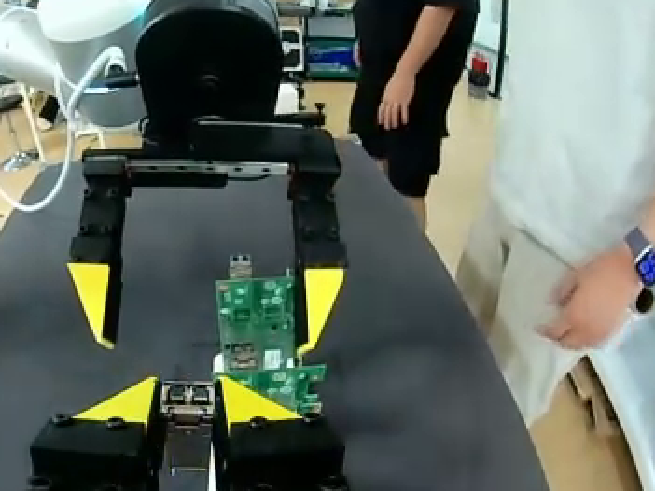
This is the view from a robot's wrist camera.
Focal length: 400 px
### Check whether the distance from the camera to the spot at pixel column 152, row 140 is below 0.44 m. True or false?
true

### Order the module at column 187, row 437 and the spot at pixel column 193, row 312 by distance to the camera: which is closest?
the module at column 187, row 437

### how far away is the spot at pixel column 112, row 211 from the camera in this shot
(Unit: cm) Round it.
about 17 cm

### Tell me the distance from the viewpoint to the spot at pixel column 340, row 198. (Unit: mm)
about 630 mm

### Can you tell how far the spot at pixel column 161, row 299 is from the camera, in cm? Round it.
about 43 cm

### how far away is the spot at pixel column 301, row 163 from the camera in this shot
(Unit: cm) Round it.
about 20 cm

